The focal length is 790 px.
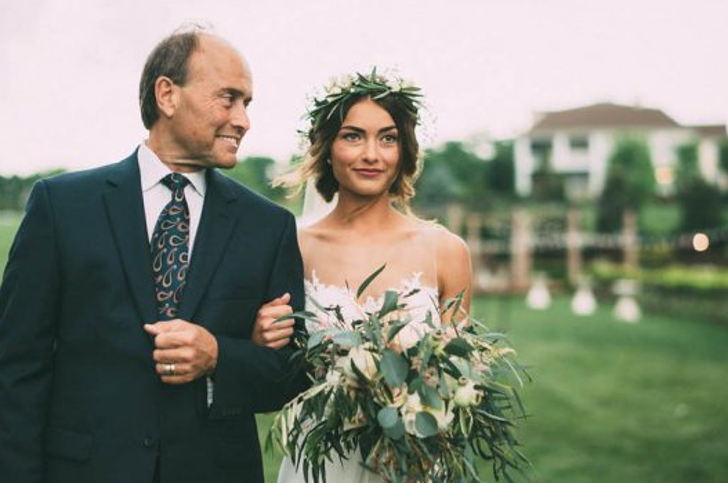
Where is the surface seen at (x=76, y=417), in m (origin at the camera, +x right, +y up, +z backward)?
(-0.91, -0.56, -2.47)

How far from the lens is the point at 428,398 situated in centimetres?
239

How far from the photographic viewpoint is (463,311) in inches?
124

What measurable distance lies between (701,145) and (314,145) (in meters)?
57.9

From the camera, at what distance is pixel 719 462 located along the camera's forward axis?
24.5ft

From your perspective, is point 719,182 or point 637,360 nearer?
point 637,360

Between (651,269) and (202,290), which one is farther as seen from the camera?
(651,269)

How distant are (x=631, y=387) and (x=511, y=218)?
16.7 metres

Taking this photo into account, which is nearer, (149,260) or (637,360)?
(149,260)

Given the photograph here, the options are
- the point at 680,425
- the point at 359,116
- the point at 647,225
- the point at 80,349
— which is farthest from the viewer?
the point at 647,225

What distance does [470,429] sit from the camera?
8.24ft

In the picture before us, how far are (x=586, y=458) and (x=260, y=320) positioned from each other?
572cm

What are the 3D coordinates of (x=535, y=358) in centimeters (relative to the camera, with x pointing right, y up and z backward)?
(274, -187, -1258)

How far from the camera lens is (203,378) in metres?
2.60

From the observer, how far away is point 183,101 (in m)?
2.66

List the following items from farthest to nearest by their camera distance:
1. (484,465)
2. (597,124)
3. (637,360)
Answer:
(597,124), (637,360), (484,465)

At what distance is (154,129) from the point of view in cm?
277

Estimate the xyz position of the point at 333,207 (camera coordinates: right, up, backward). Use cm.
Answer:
(-16, 18, -409)

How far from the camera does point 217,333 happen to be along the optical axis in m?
2.60

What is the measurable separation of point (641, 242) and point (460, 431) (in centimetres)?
2668

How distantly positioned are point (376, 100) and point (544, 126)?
56.9 metres

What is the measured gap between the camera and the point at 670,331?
54.4 feet

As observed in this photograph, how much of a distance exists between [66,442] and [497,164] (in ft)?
131
